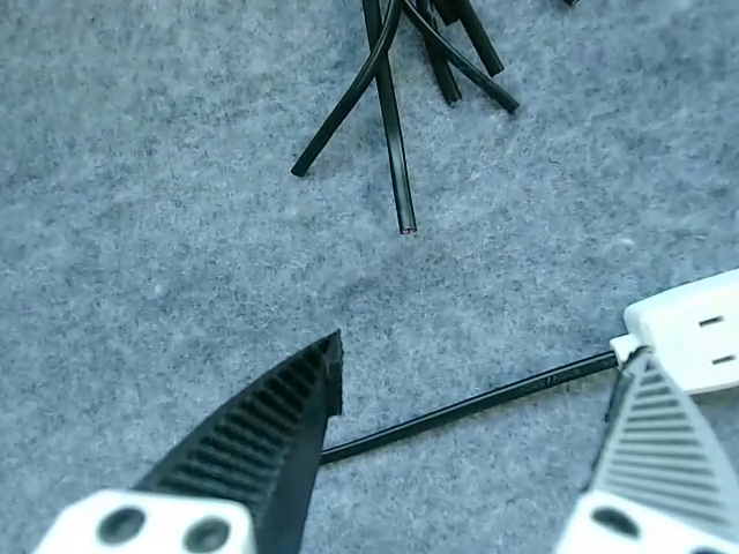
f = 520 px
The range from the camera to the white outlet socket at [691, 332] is 5.9 in.
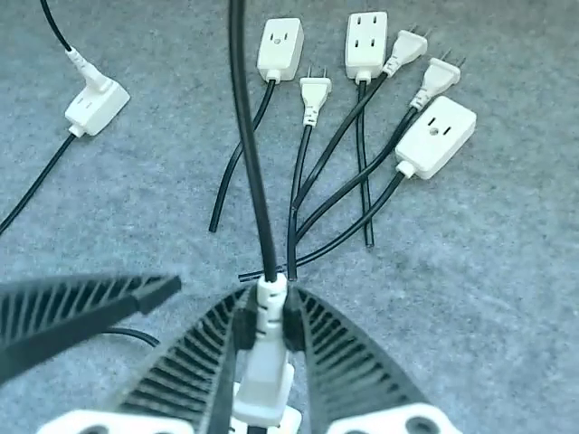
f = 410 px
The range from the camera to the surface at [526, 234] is 9.5 in.
